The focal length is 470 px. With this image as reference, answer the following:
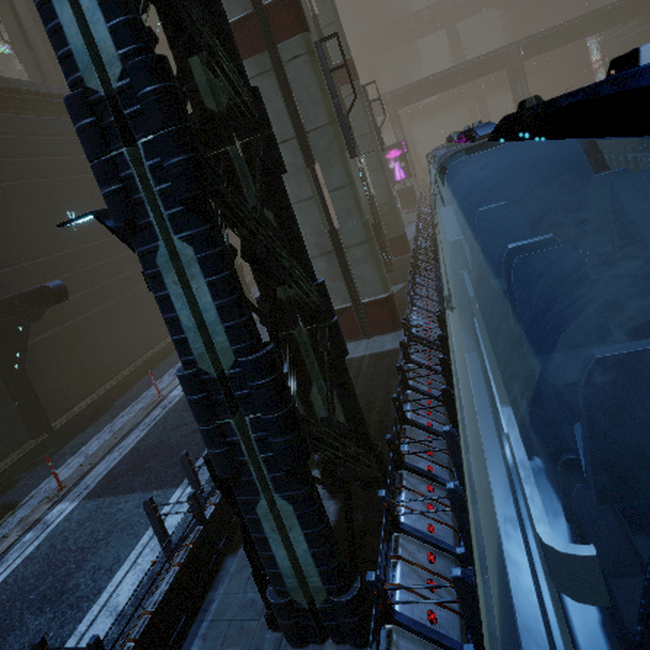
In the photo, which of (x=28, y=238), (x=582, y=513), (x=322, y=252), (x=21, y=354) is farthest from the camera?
(x=28, y=238)

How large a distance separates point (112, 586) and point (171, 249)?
643cm

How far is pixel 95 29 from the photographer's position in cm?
387

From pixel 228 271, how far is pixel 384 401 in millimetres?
7160

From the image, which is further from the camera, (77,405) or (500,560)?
(77,405)

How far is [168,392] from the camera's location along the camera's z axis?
16.3 metres

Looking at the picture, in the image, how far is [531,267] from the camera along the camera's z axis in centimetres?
322

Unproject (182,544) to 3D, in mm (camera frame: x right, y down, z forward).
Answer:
(-2245, 3368, 7576)

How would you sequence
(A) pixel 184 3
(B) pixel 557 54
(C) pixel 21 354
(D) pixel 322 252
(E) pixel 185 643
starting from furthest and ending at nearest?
(B) pixel 557 54 → (C) pixel 21 354 → (D) pixel 322 252 → (E) pixel 185 643 → (A) pixel 184 3

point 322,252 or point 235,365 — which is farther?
point 322,252

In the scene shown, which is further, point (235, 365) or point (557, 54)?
point (557, 54)

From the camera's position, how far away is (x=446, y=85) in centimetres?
5097

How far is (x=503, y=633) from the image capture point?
18.7 ft

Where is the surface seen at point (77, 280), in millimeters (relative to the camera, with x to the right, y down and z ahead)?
(-10743, -1993, 19439)

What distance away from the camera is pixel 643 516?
92.1 inches

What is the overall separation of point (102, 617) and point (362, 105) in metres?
21.7

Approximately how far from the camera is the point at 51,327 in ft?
58.4

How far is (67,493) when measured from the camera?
11.7 m

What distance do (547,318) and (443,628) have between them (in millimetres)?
3747

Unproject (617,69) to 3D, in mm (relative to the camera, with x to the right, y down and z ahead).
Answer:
(1550, -1372, 2455)

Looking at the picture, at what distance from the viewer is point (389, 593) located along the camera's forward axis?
17.9 ft

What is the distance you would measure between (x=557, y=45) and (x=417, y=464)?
5617 cm

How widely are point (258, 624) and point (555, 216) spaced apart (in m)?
7.38
